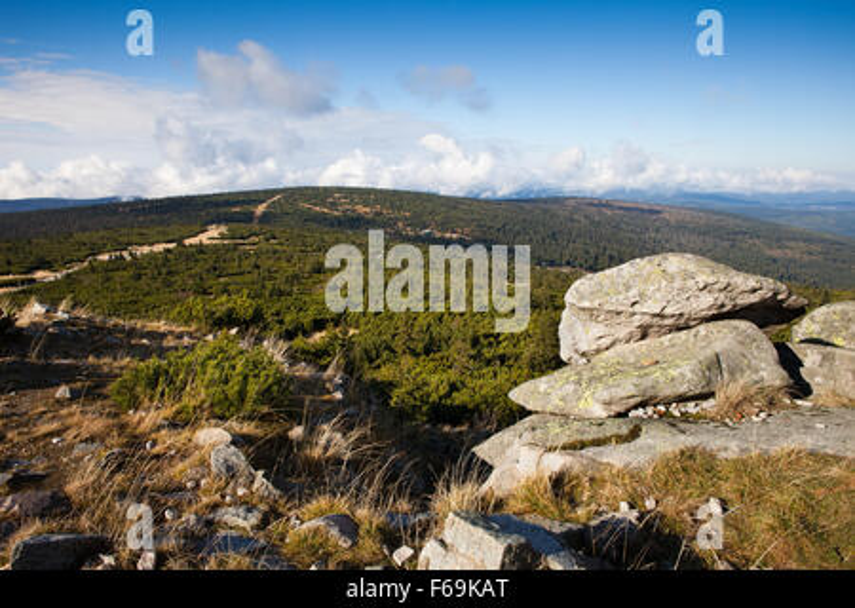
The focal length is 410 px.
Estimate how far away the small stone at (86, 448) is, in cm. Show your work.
Edge pixels: (70, 455), (102, 445)
Actual span ≈ 35.1 cm
Span in pixels = √((102 - 70)² + (455 - 445)²) = 34 px
Depth = focal length · actual span / span in pixels = 410 · 35.1 / 34 = 423.3 cm
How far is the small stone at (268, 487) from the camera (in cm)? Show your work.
Edge pixels: (254, 472), (279, 500)
Actual span ≈ 35.9 cm
Span in pixels = √((279 - 254)² + (500 - 472)²) = 38 px
Depth = focal length · actual span / span in pixels = 410 · 35.9 / 38 = 387.3 cm
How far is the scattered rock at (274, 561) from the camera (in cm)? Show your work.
Edge pixels: (254, 564), (293, 565)
Actual span ≈ 28.5 cm
Span in pixels = √((293 - 254)² + (565 - 564)²) = 39 px
Depth = focal length · actual span / span in pixels = 410 · 28.5 / 39 = 299.6 cm
